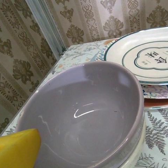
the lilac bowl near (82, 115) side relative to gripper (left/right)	left
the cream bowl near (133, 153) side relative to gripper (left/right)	right
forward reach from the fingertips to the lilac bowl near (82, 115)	60 millimetres
